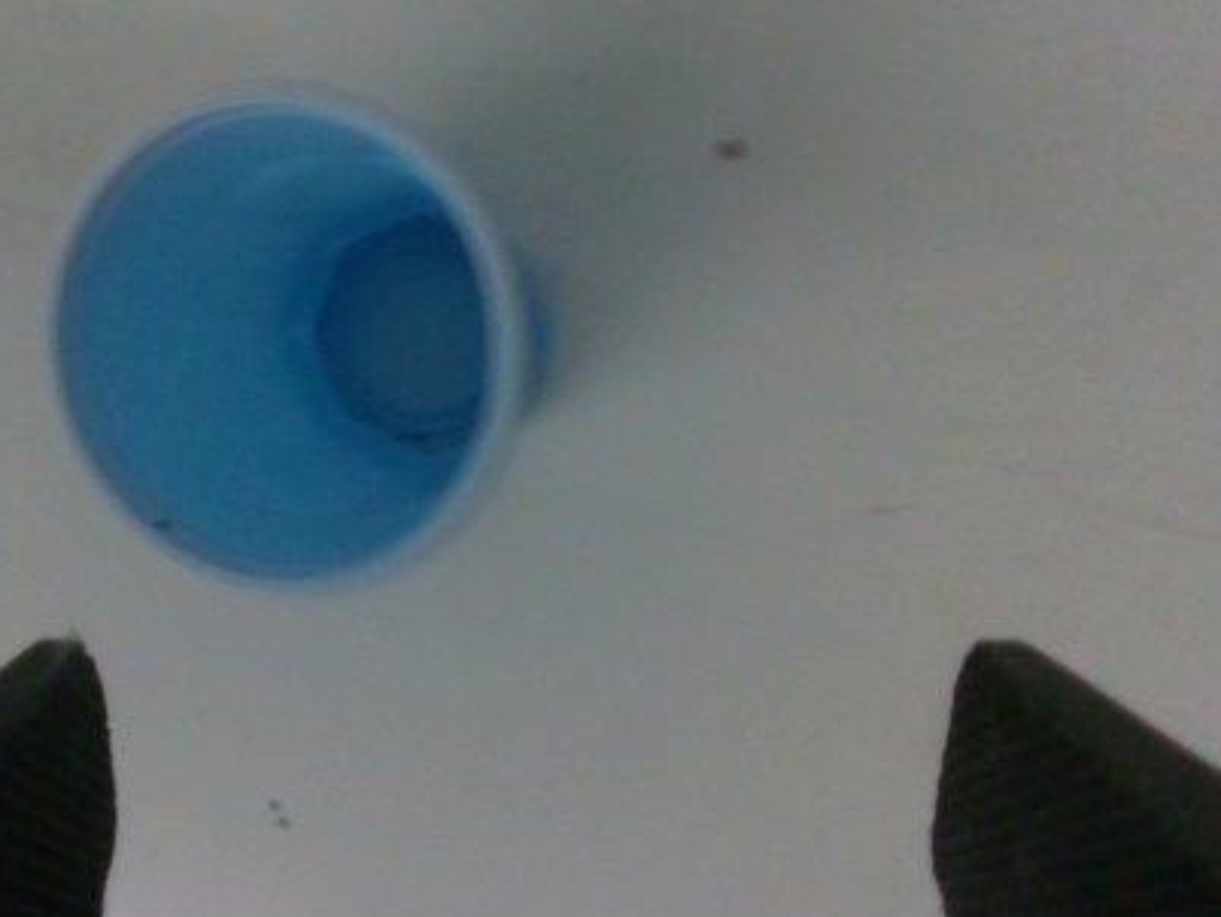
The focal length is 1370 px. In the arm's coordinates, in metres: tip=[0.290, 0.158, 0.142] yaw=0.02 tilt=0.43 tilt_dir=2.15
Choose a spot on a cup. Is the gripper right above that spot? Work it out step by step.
Cup: pixel (299, 338)
Spot straight below the gripper: (659, 579)
Error right in the image ≈ -0.066 m
Error up in the image ≈ 0.044 m
Image right, in the arm's axes = (cos(yaw), sin(yaw)) = (cos(0.02), sin(0.02)) = (1.000, 0.020)
Image up, in the arm's axes = (-sin(yaw), cos(yaw)) = (-0.020, 1.000)
Move = error right × image right + error up × image up = -0.066 × (1.000, 0.020) + 0.044 × (-0.020, 1.000) = (-0.067, 0.043) m
Goal = tip + move = (0.290, 0.158) + (-0.067, 0.043) = (0.223, 0.201) m
Length of the move = √((-0.067)² + 0.043²) = 0.080 m
Lined up (within 0.02 m)? 0.080 ≥ 0.02, so no
